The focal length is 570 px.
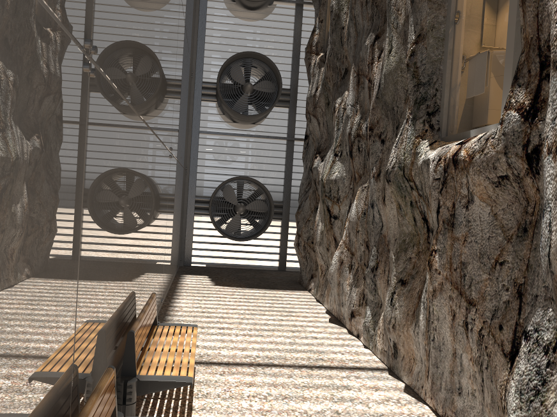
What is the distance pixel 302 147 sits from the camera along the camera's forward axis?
50.9 feet

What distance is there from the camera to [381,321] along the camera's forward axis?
7.12 meters

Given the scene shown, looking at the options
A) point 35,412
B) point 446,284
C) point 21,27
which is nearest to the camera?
point 21,27

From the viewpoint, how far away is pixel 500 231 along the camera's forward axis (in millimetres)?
4433

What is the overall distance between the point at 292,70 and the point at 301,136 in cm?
179

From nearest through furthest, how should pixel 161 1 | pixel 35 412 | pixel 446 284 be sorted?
pixel 35 412
pixel 446 284
pixel 161 1

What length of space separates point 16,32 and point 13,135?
1.08 feet

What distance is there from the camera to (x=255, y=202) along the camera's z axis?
1422 cm

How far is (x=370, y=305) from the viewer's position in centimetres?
768

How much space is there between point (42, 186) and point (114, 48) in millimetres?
1621

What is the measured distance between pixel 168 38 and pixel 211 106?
789 centimetres

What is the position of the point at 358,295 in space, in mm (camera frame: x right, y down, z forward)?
(1147, 1249, 8122)

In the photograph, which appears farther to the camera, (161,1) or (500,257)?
(161,1)

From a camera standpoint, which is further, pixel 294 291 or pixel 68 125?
pixel 294 291

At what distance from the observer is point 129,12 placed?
13.2ft

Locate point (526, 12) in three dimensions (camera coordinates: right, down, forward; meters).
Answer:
(1.82, -1.44, 4.23)

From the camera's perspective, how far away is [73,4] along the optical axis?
2.49 meters

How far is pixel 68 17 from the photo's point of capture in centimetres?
240

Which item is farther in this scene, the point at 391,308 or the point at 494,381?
the point at 391,308

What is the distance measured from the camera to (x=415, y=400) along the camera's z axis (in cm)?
558

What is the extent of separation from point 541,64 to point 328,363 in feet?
13.3

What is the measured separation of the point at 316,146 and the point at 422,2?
272 inches

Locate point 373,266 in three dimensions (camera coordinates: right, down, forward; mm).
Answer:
(1265, 767, 7536)
